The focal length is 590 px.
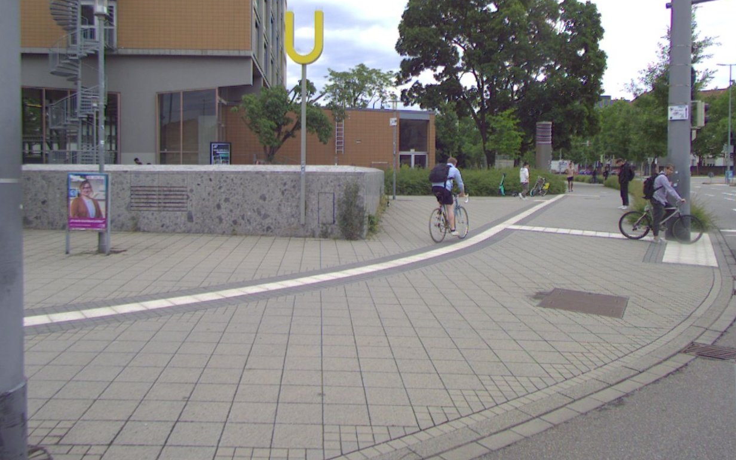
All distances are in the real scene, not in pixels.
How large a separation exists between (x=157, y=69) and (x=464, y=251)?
27.6 m

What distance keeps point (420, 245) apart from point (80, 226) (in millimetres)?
5878

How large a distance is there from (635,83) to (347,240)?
1651 cm

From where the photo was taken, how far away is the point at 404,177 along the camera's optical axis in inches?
1256

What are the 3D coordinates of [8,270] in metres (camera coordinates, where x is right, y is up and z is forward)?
(-4.74, -0.52, 7.63)

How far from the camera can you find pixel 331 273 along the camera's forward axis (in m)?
8.18

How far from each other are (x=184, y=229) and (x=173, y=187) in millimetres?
873

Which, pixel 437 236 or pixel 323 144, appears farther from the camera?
pixel 323 144

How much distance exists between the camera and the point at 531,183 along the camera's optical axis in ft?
109

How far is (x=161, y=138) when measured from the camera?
130 feet

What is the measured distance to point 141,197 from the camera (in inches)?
479

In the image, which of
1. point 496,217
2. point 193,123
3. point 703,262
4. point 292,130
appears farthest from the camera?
point 193,123

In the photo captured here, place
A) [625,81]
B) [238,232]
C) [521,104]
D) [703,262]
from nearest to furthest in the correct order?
[703,262] → [238,232] → [625,81] → [521,104]

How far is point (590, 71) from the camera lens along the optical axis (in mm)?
49610

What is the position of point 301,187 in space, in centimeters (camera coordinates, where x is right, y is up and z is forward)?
(-134, 82, 1184)

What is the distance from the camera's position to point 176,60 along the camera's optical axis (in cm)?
3283

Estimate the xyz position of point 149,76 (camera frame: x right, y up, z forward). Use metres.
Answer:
(-12.51, 8.40, 32.75)

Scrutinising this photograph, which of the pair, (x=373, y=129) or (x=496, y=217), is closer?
(x=496, y=217)

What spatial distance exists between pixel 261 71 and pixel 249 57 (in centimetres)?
669

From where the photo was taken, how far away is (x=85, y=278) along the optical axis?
23.7ft

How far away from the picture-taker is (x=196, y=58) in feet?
108

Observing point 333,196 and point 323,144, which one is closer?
point 333,196

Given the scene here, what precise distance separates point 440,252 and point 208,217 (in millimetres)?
4849
